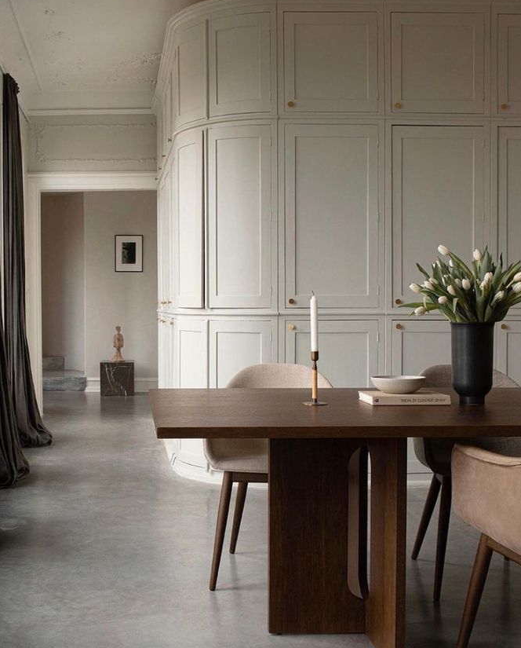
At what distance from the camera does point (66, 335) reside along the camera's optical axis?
1054cm

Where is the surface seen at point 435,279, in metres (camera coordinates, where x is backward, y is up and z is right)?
(-2.59, 0.14, 0.56)

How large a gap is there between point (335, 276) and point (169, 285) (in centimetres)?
158

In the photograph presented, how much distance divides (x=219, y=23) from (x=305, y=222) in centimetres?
125

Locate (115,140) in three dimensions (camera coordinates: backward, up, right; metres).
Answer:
(-6.90, 1.55, -1.23)

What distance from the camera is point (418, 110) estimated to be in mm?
4593

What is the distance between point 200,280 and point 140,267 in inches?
200

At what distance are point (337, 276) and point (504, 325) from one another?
1003 millimetres

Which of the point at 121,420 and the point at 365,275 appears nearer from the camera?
the point at 365,275

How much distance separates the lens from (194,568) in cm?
320

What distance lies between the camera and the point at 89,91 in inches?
263

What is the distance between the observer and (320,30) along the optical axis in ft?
15.0

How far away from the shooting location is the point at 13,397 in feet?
18.7

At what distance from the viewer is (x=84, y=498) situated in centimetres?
436

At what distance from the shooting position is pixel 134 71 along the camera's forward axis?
6221 millimetres

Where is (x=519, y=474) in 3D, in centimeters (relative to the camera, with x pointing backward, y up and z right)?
(-198, -37, 64)

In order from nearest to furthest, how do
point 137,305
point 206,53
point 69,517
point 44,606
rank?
point 44,606 → point 69,517 → point 206,53 → point 137,305

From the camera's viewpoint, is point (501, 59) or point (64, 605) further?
point (501, 59)

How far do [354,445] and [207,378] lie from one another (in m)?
2.29

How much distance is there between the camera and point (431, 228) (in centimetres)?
464

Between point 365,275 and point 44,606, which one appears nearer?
point 44,606

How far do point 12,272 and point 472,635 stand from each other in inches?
175

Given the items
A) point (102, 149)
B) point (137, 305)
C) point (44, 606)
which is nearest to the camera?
point (44, 606)
